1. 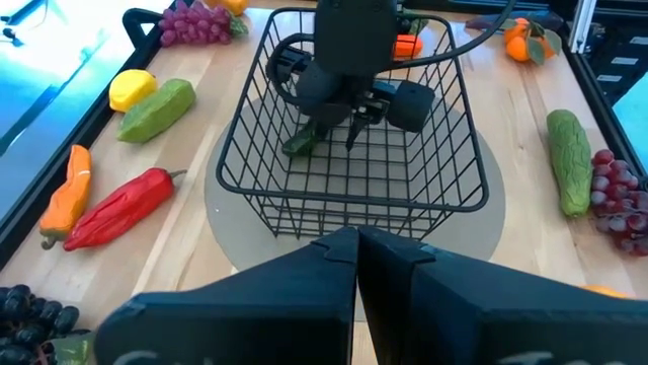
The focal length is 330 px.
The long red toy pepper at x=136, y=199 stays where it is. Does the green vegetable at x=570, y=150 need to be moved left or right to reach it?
left

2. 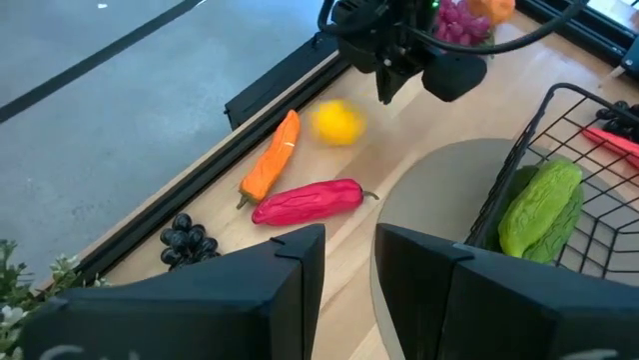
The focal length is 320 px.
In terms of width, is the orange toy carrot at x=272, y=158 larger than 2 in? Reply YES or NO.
NO

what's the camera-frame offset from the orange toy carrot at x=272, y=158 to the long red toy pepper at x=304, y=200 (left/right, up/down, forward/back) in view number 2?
right 1.5 in, down 1.9 in, back 0.9 in

